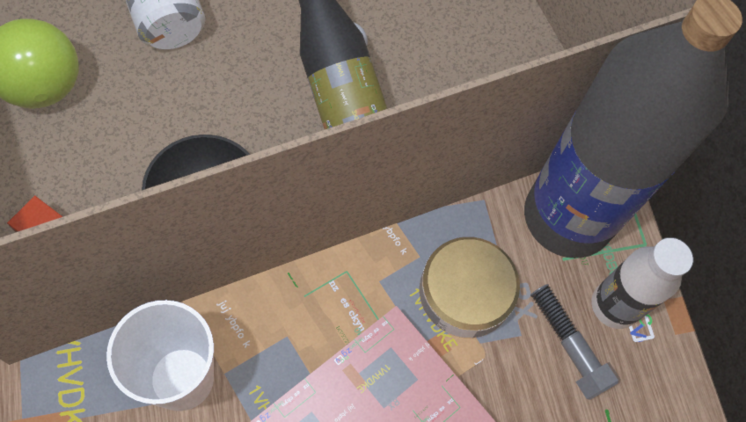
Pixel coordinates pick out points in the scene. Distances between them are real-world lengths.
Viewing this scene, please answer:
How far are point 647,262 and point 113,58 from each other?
0.535 m

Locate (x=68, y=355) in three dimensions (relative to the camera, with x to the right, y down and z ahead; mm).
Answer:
(-259, 123, 695)

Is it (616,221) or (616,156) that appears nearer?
(616,156)

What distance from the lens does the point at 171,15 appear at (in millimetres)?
763

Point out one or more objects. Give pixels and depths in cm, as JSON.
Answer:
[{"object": "bolt", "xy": [575, 345], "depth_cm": 70.0}]

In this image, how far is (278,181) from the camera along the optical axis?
0.577m

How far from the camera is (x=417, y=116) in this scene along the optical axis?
57.2 cm

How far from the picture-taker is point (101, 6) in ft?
2.724

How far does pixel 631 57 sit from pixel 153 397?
444 mm

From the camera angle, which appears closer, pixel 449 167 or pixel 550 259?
pixel 449 167

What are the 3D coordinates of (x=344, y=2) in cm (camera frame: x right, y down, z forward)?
(-3.0, -21.8, 85.1)

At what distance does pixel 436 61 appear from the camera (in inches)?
32.65

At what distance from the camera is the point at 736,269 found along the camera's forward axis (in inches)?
36.53

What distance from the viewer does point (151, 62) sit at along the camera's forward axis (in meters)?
0.808

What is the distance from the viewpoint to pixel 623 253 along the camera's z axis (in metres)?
0.763

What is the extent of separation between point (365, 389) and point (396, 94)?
11.78 inches

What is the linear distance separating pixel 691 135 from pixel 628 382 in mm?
265

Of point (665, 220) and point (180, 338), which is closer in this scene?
point (180, 338)
